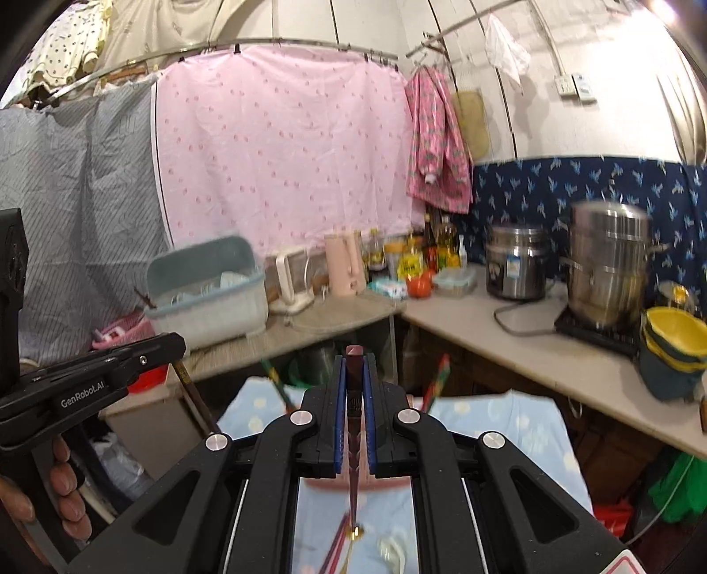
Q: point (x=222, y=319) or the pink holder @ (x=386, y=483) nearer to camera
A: the pink holder @ (x=386, y=483)
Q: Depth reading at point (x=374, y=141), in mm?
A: around 1149mm
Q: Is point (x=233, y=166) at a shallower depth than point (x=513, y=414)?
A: no
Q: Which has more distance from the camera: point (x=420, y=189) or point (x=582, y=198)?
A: point (x=420, y=189)
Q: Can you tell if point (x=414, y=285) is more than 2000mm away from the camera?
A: no
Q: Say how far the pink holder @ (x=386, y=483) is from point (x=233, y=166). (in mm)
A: around 1047mm
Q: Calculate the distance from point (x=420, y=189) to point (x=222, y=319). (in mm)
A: around 986mm
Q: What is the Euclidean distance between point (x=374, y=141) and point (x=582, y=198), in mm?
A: around 946mm
